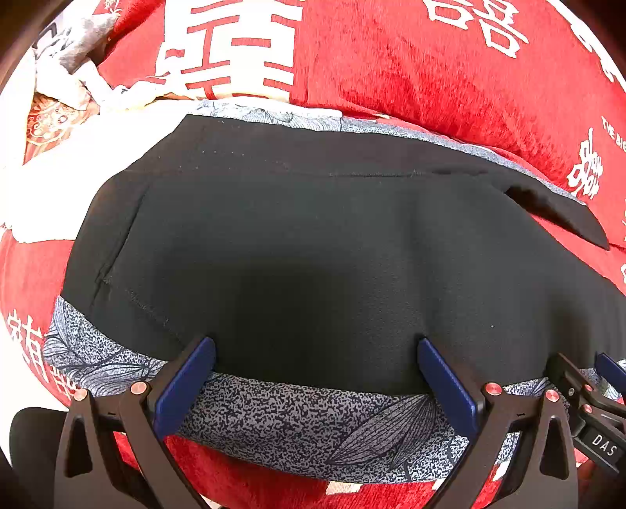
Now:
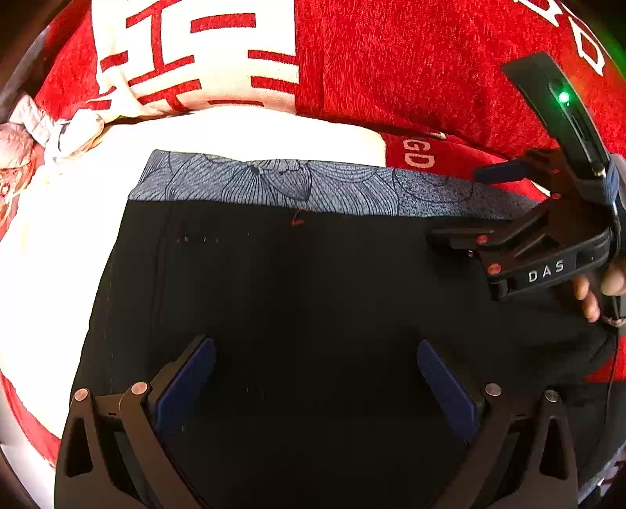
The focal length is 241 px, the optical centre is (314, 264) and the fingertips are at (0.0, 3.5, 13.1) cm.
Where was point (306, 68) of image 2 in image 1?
[298, 76]
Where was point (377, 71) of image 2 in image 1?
[341, 77]
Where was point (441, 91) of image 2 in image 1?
[381, 84]
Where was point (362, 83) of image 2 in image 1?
[331, 84]
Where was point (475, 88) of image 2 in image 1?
[402, 79]
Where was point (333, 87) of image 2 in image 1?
[313, 87]
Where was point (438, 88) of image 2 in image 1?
[379, 83]
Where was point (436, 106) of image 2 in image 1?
[379, 95]
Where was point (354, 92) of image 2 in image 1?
[326, 89]
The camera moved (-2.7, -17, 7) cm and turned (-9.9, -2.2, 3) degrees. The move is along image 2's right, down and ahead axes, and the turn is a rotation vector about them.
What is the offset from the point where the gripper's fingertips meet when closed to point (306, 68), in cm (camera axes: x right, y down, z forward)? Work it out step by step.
In image 1: (298, 76)
Lens distortion: too large to triangulate
Depth by eye: about 19.2 cm
Right of the camera: about -0.8 cm
Down from the camera: about -20.7 cm
Offset = (right, down, depth) - fingertips = (-0.8, -20.7, 19.2) - (0.0, 3.5, 13.1) = (-0.8, -24.2, 6.1) cm
Between the fingers? no
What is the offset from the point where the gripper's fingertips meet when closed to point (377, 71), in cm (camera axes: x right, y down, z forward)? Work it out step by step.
In image 1: (341, 77)
Lens distortion: too large to triangulate
Depth by eye: about 18.1 cm
Right of the camera: about 6.5 cm
Down from the camera: about -19.7 cm
Offset = (right, down, depth) - fingertips = (6.5, -19.7, 18.1) - (0.0, 3.5, 13.1) = (6.5, -23.2, 5.0) cm
Between the fingers? no
